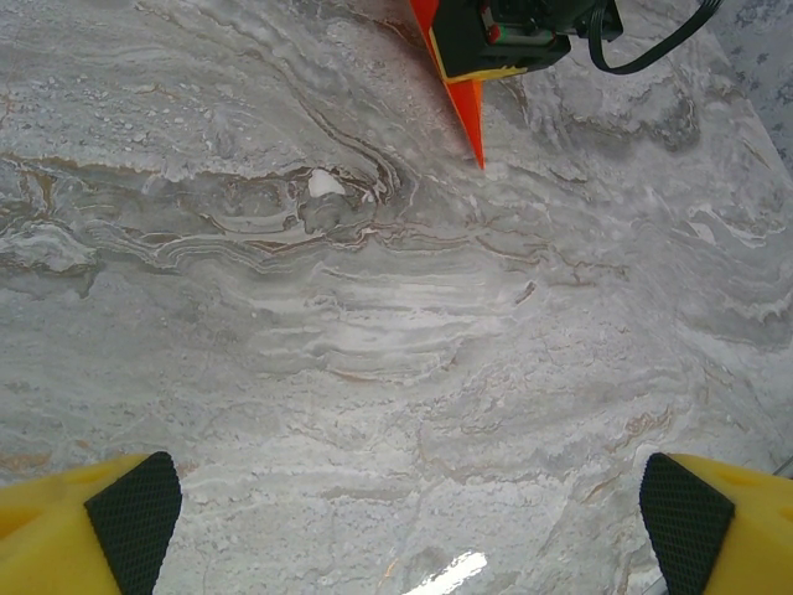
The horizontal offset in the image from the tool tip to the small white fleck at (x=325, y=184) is 0.049 m left.
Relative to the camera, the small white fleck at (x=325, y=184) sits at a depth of 0.284 m.
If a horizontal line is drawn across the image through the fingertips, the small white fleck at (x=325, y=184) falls above it.
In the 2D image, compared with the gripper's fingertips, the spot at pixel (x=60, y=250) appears higher.
